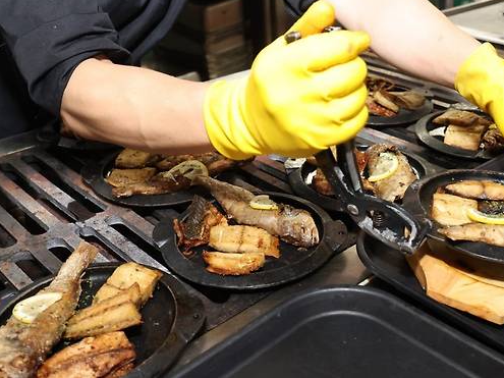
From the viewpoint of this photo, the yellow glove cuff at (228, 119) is 923 mm away.
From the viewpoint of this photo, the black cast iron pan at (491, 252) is 907 mm away.
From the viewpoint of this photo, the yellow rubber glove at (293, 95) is 860 mm away.
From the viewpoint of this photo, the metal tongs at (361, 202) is 902 mm away.
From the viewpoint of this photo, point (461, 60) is 1176 mm away.
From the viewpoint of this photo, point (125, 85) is 983 mm away.
